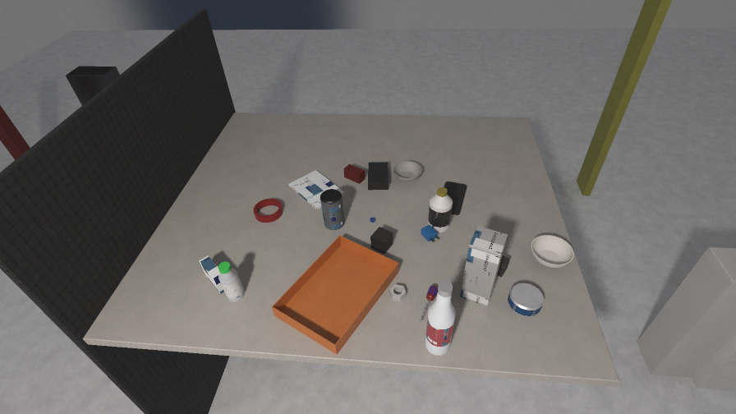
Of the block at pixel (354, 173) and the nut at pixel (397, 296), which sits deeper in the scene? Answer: the block
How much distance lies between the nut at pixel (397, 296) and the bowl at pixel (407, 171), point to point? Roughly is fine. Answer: 0.6 m
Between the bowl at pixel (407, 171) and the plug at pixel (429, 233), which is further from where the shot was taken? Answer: the bowl
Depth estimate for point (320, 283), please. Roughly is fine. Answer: 1.2 m
